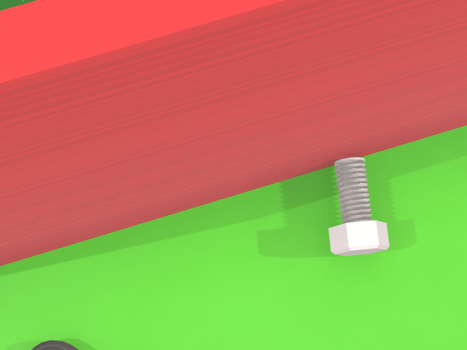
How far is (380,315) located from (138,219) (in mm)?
97

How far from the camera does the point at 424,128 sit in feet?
0.99

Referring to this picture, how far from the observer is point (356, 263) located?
12.22 inches

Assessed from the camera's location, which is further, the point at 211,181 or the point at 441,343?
the point at 441,343

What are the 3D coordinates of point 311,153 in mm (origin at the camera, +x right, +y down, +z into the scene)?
(27, -7, 286)

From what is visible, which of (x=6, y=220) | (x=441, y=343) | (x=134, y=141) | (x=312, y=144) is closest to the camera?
(x=134, y=141)

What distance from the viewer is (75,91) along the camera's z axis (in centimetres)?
16.3

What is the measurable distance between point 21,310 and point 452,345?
6.32 inches

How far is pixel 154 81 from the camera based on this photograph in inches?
6.74

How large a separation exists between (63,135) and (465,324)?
18.3 cm

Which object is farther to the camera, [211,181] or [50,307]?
[50,307]

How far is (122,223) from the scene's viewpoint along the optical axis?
0.997 feet

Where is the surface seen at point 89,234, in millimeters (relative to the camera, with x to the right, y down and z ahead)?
(-53, 22, 305)

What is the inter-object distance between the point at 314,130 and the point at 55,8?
0.12m

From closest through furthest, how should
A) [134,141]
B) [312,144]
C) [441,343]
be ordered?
[134,141], [312,144], [441,343]

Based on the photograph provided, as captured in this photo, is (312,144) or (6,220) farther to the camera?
(312,144)

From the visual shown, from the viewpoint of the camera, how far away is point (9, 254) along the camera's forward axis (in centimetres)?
29.6

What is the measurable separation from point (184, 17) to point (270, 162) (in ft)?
0.44

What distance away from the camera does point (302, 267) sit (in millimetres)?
310

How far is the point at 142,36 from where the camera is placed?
0.492ft

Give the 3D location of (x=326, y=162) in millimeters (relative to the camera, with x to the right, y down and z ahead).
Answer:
(35, -5, 308)

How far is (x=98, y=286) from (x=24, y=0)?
0.355 feet

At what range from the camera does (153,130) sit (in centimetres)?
20.4
